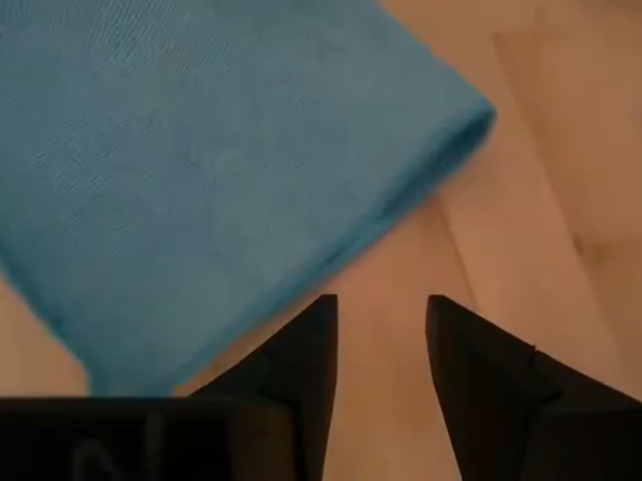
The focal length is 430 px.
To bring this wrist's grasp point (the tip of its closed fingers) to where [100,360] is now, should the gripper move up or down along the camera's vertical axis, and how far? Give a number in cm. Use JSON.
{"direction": "down", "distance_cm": 2.4}

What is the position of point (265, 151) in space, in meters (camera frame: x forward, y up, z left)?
(0.178, 0.036, 0.022)

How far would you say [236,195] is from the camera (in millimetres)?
175

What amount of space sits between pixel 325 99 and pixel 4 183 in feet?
0.438

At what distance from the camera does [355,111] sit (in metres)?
0.179

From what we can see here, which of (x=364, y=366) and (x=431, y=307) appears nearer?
(x=431, y=307)

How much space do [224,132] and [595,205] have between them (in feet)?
0.508

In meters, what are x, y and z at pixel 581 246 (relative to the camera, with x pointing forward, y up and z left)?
(0.165, -0.002, -0.104)

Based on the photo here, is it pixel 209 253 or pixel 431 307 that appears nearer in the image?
pixel 431 307

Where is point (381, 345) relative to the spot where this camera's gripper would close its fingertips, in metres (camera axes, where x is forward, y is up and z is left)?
(0.053, -0.019, -0.005)

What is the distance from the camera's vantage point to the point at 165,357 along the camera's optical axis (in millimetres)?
163

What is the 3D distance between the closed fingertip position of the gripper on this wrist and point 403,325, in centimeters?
5.7

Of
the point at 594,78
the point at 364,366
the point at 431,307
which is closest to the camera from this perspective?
the point at 431,307

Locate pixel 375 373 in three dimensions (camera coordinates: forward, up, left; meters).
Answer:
(0.159, -0.049, -0.020)

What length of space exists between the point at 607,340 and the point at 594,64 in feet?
0.391

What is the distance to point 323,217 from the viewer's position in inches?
6.73

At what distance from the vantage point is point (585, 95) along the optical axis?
0.179 m

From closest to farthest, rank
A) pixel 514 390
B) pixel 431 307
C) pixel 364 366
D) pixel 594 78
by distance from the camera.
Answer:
pixel 514 390 → pixel 431 307 → pixel 364 366 → pixel 594 78

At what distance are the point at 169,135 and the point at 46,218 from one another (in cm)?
5.8

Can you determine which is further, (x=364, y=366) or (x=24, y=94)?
(x=24, y=94)

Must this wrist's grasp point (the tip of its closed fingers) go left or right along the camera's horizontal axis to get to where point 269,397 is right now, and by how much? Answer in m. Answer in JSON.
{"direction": "left", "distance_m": 0.025}

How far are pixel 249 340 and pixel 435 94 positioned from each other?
0.125 m

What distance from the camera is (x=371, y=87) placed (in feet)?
0.595

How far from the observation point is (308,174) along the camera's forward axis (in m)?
0.175

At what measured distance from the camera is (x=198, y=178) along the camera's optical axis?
17.7cm

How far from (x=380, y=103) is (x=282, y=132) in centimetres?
4.2

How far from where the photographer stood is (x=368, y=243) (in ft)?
0.556
